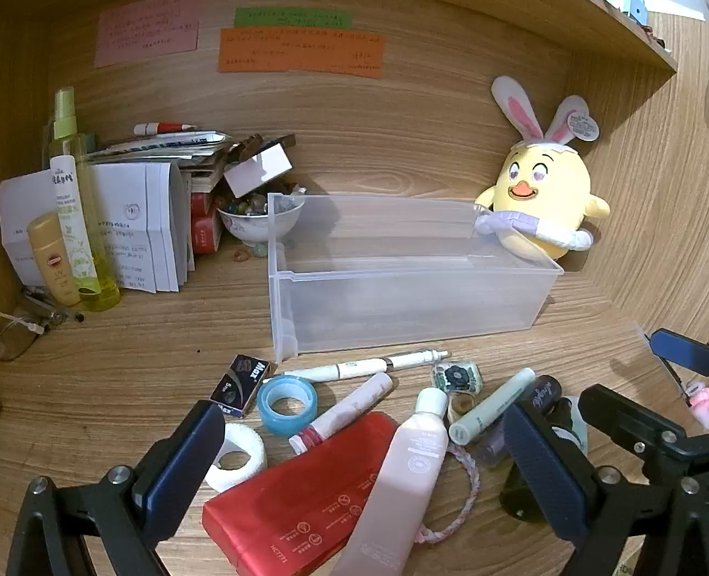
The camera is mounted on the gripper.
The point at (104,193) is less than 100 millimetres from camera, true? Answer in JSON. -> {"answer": false}
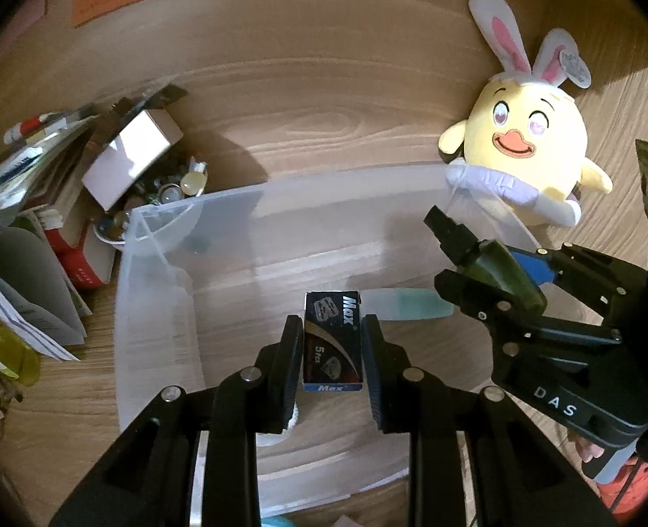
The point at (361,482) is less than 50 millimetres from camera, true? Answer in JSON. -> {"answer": false}
